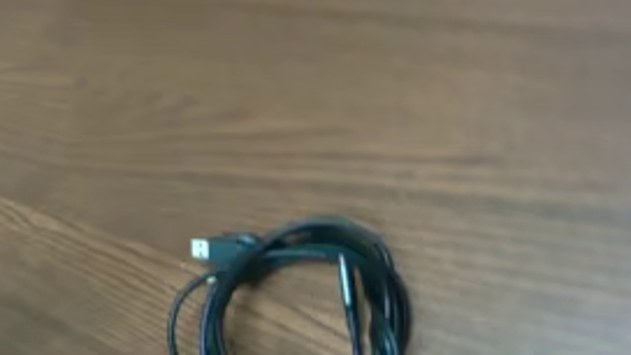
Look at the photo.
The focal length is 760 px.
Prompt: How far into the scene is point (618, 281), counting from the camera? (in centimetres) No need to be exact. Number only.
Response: 39

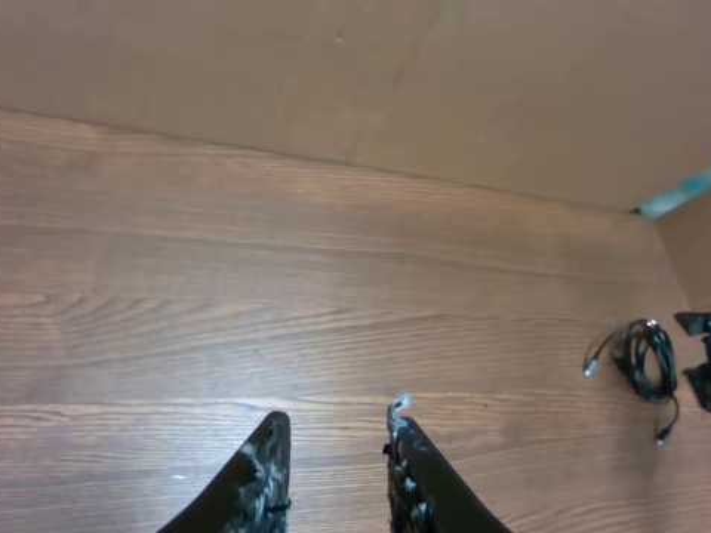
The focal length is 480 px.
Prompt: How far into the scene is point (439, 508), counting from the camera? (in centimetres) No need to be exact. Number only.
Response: 6

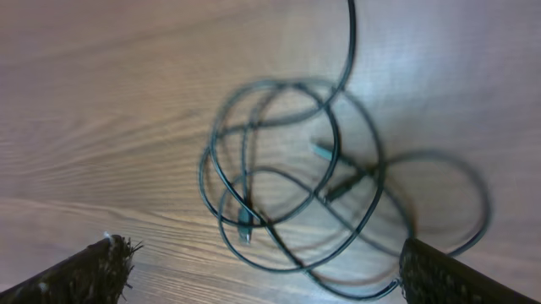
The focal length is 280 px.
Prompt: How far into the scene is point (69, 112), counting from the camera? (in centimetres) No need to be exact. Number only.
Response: 38

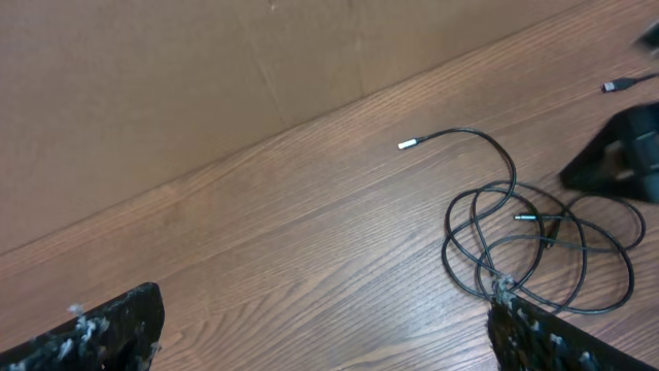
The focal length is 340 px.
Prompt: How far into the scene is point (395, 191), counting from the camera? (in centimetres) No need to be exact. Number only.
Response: 51

